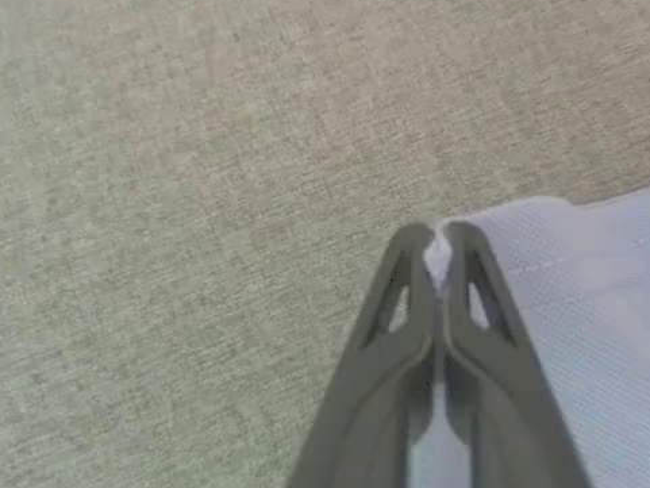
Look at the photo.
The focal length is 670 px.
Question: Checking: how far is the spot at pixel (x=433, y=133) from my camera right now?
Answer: 16.0 cm

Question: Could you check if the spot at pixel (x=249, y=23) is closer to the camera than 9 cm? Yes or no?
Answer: no

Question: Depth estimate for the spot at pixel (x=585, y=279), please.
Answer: 14.5 cm

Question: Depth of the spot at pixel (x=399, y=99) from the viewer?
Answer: 16.3 cm

